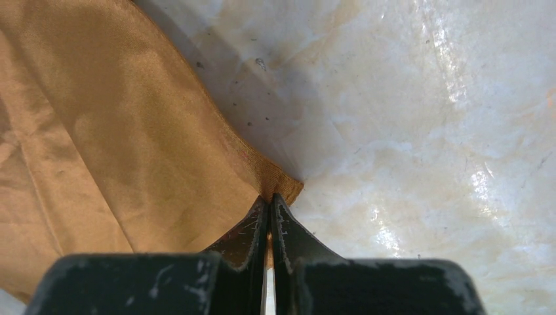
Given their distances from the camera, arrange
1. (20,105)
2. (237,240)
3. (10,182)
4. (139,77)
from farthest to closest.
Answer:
(10,182), (20,105), (139,77), (237,240)

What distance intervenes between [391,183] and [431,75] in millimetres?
58

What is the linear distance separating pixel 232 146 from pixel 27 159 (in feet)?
0.522

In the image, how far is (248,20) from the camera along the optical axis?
0.403 feet

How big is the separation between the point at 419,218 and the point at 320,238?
0.196 feet

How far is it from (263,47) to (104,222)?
0.618ft

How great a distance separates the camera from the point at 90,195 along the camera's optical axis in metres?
0.207

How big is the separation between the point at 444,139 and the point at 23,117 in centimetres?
24.6

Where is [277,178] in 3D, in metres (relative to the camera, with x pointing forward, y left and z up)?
(0.159, 0.000, -0.010)

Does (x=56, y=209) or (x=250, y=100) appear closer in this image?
(x=250, y=100)

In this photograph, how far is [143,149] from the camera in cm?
17.5

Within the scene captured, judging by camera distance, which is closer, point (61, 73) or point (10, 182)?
point (61, 73)

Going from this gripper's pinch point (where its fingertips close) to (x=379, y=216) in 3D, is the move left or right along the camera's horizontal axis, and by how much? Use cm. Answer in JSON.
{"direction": "right", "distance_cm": 6.3}

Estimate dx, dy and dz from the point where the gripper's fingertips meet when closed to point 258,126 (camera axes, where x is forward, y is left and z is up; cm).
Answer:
(0.0, 0.7, 3.7)

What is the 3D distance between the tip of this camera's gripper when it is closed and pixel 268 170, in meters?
0.017

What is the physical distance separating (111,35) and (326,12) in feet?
0.345

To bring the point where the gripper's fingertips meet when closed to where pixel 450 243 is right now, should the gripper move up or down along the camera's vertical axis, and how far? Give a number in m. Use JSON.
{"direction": "down", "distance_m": 0.029}

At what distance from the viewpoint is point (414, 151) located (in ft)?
0.457

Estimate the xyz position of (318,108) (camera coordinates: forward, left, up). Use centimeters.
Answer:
(13.8, -1.9, 2.5)

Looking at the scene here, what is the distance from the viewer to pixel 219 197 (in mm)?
181

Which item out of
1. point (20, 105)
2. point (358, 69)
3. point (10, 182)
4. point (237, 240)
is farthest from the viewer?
point (10, 182)

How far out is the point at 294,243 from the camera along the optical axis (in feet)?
0.271

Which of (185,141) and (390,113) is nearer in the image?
(390,113)

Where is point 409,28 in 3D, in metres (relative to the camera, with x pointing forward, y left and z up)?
(0.113, -0.053, 0.052)

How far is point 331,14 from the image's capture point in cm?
11.6

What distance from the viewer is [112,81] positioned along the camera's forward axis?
0.153 meters

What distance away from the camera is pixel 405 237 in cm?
16.9
